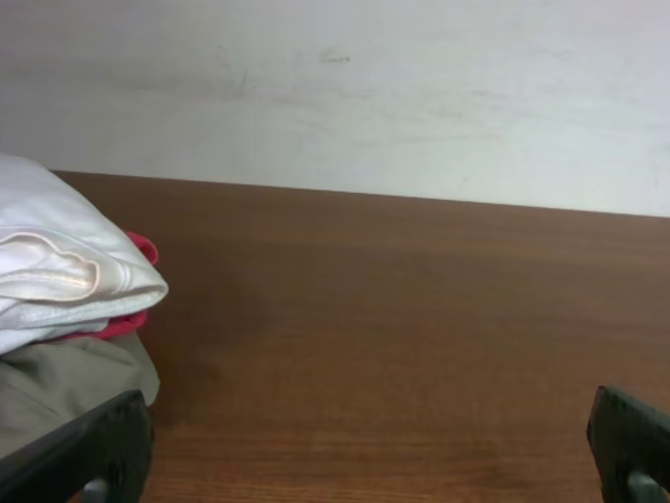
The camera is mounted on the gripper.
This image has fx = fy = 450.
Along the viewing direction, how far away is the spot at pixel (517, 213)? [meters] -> Around 0.591 meters
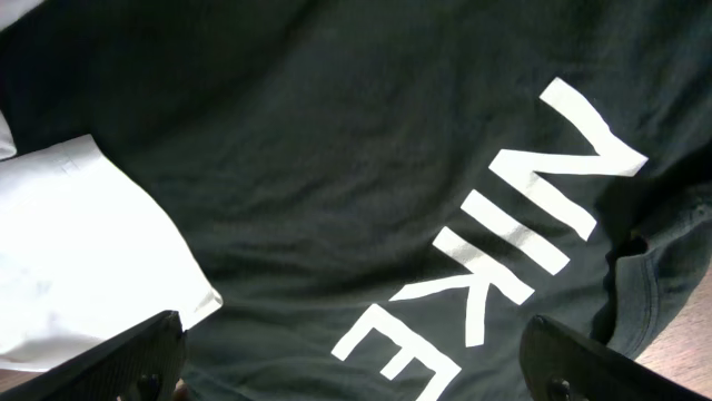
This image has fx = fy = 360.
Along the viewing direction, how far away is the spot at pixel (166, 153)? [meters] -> Around 0.218 meters
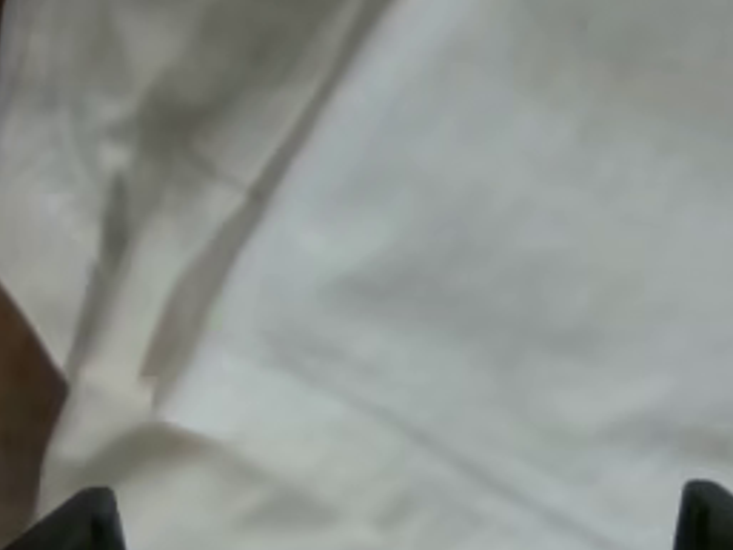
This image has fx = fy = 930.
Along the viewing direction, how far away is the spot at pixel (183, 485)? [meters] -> Around 0.189 meters
